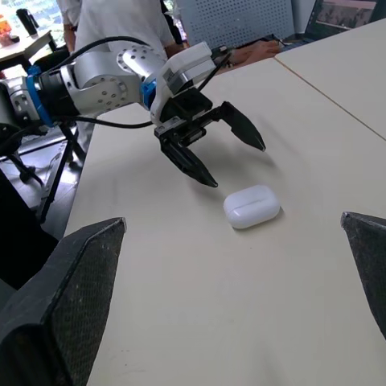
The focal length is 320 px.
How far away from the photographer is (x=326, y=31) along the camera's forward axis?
93.8 centimetres

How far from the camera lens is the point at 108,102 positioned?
0.382 meters

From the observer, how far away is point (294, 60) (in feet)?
1.989

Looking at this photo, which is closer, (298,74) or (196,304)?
(196,304)

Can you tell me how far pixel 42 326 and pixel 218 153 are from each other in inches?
15.00

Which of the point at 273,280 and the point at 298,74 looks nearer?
the point at 273,280

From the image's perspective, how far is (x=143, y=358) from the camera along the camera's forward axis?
0.237m

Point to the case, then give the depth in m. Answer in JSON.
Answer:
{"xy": [252, 207], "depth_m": 0.303}

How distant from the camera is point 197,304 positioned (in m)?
0.259

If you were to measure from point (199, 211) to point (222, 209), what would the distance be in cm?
2.6

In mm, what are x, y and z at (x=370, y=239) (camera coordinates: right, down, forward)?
(51, 13, 84)

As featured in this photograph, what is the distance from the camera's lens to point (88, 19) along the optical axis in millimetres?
1029

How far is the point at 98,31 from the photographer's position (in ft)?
3.411

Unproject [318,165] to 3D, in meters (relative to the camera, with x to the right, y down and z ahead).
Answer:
(0.144, -0.032, 0.344)

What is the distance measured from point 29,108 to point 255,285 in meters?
0.313

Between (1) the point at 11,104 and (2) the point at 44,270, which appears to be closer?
(2) the point at 44,270

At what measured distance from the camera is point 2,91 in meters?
0.355

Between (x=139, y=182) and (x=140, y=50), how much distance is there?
171 millimetres
